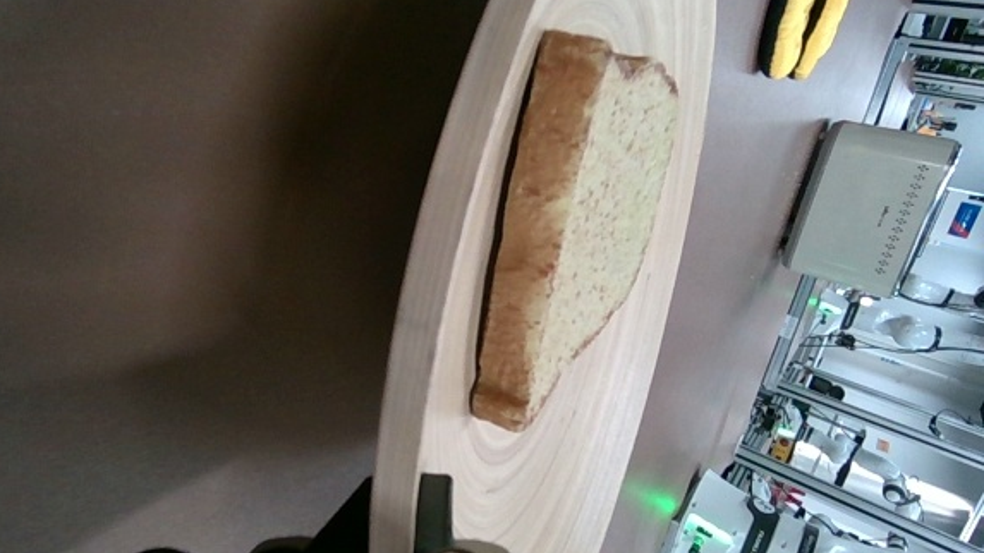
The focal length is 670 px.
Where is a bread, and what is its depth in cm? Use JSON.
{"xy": [600, 117], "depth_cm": 16.0}
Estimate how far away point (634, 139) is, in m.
0.19
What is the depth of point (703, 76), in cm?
30.2
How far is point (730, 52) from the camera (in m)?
0.46
